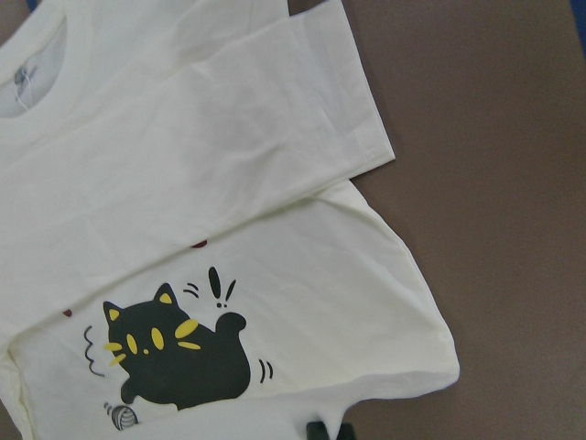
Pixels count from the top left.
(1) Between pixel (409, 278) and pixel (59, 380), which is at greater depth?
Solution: Pixel (59, 380), it's more distant.
